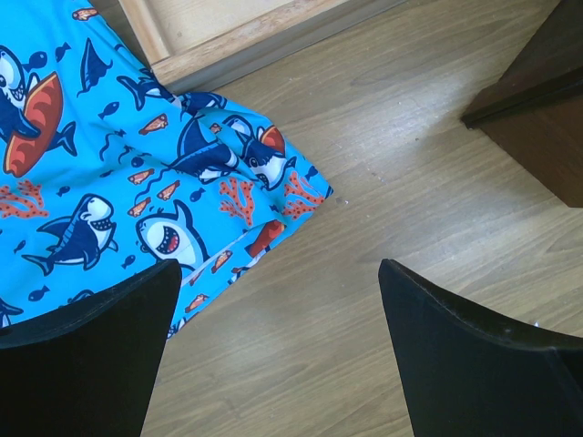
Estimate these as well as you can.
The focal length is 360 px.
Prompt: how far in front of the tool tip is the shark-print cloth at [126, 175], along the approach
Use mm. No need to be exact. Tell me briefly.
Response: Close to 144 mm.

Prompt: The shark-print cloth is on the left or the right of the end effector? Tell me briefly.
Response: Left, as far as I can tell.

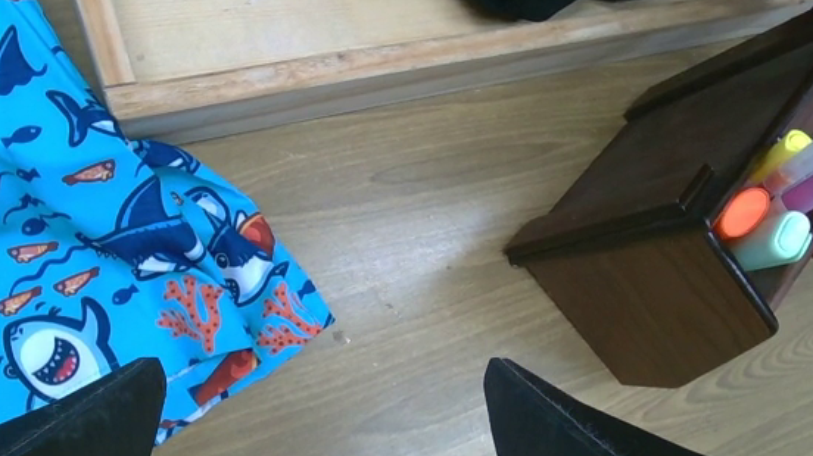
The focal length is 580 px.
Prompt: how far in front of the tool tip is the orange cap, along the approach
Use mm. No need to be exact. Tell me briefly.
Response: Close to 124 mm.

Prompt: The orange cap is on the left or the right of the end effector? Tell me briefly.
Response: Right, as far as I can tell.

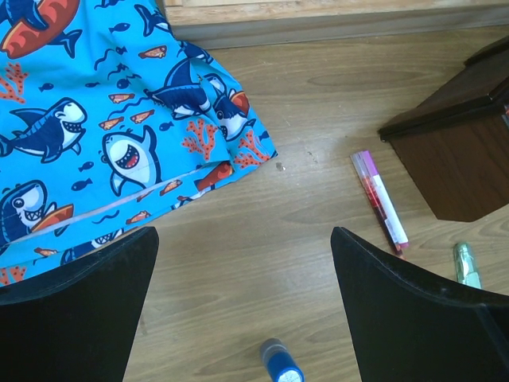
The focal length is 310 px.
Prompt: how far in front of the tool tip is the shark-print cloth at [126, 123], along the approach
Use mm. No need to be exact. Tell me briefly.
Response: Close to 168 mm.

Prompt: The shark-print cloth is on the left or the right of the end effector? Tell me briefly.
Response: Left, as far as I can tell.

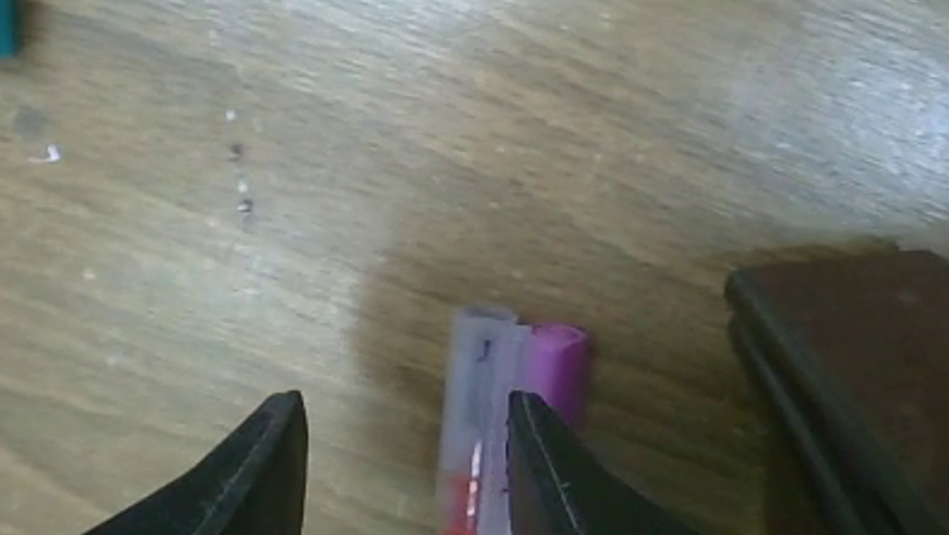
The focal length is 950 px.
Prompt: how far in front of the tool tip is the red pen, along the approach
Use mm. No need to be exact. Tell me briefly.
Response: Close to 23 mm.

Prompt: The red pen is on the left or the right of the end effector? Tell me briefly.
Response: Right, as far as I can tell.

